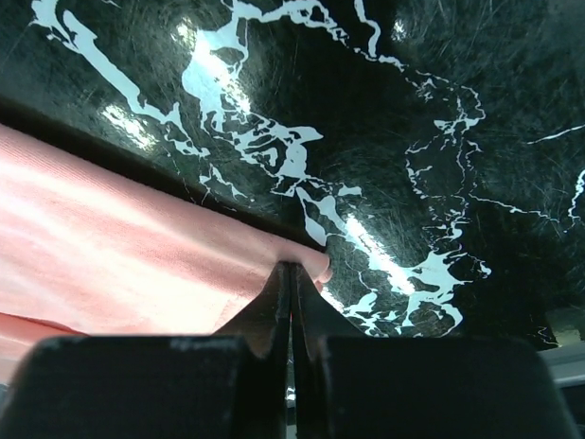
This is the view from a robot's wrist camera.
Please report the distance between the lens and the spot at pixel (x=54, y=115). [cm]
Approximately 11.2 cm.
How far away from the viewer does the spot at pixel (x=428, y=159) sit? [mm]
Roughly 114 mm from the viewpoint.
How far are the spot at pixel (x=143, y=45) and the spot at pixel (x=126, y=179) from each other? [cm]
Around 4.6 cm, point to point.
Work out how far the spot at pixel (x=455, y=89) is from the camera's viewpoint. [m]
Estimated at 0.098 m.
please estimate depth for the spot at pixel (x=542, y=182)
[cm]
Close to 11.7 cm.
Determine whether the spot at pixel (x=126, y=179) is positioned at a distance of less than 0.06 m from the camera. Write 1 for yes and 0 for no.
0
